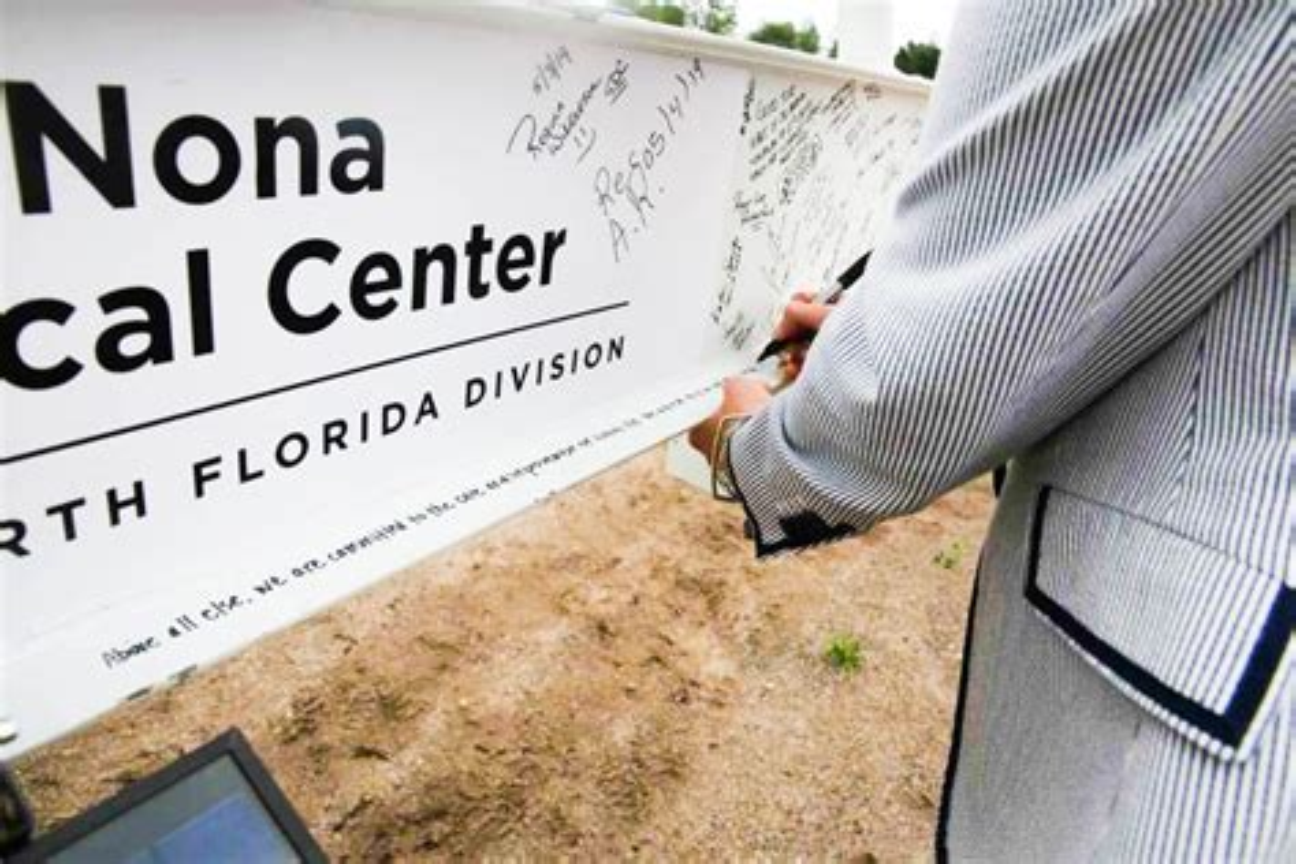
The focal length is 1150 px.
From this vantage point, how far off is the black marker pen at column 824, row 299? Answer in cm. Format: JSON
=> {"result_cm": 86.8}
